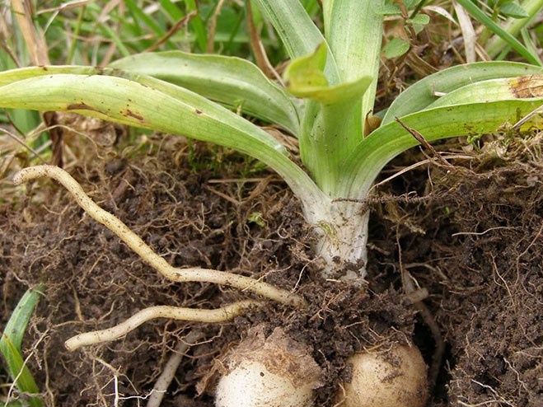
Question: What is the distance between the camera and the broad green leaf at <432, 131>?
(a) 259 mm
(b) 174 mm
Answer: (b) 174 mm

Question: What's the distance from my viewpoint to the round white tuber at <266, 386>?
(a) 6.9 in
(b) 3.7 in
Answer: (a) 6.9 in

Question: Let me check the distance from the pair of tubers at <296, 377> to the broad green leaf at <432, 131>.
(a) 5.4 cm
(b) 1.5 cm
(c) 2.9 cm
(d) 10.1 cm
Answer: (a) 5.4 cm

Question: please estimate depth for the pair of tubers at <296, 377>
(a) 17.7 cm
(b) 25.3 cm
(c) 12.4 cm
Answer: (a) 17.7 cm

